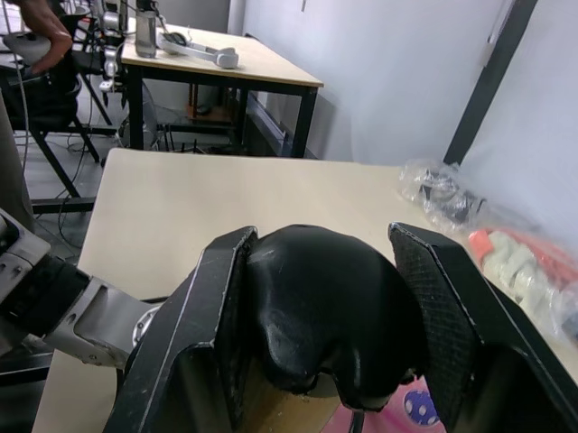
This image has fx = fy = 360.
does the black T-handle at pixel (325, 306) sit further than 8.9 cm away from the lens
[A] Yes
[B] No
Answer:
B
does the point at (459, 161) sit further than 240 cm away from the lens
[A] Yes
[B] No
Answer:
B
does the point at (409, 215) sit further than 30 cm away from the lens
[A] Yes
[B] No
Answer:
A
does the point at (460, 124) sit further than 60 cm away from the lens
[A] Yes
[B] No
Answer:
A
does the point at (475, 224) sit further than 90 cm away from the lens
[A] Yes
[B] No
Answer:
B
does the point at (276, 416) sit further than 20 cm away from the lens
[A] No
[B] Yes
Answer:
A
